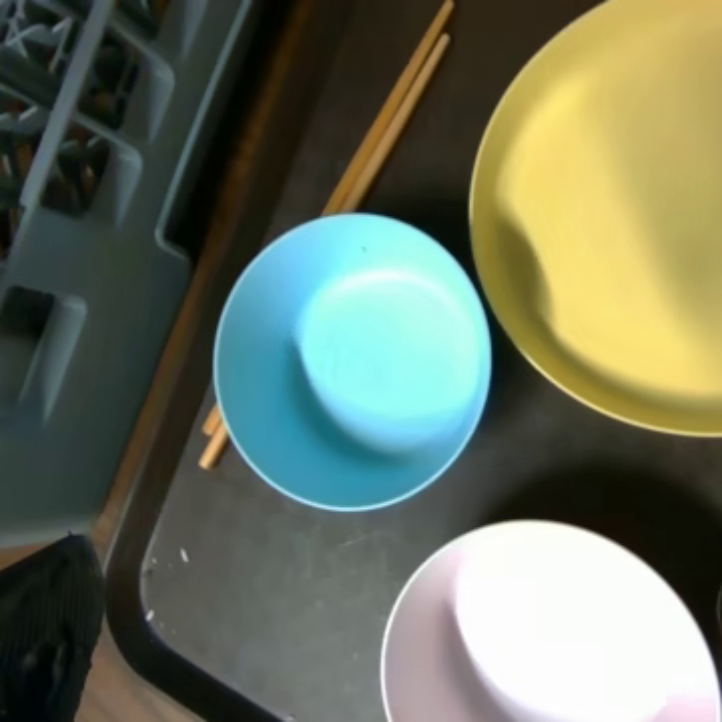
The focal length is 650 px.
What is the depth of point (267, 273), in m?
0.281
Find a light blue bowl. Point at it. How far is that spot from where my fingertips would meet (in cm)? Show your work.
Where the fingertips would meet: at (402, 597), depth ≈ 9.5 cm
Light blue bowl: at (353, 331), depth ≈ 30.9 cm
Ahead = object depth − fingertip depth = 30.9 − 9.5 = 21.4 cm
Right of the fingertips ≈ -2.3 cm
Down from the fingertips ≈ -4.7 cm
Total distance = √(ahead² + right² + down²) = √(21.4² + (-2.3)² + (-4.7)²) = 22.0 cm
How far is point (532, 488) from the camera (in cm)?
28.2
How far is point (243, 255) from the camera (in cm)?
33.0
